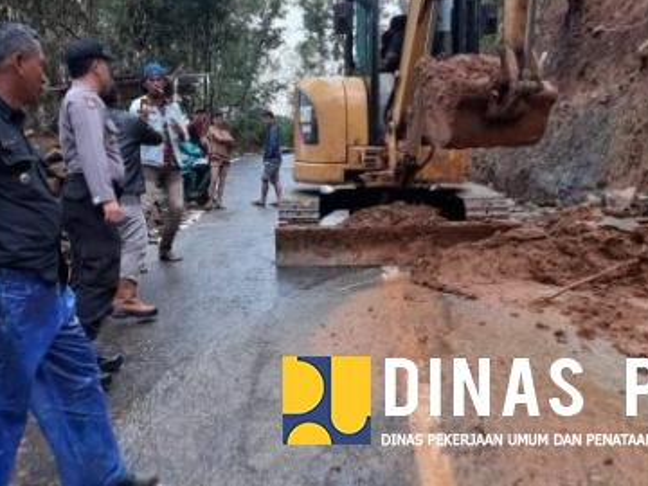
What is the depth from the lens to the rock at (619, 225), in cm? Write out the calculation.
Opposite edges: (598, 223), (640, 226)
True span across the view ≈ 35.5 cm
Span in pixels = sqrt((640 - 598)^2 + (226 - 223)^2) = 42 px
Focal length ≈ 1020 px
Distance = focal length * true span / span in pixels = 1020 * 35.5 / 42 = 862.1 cm
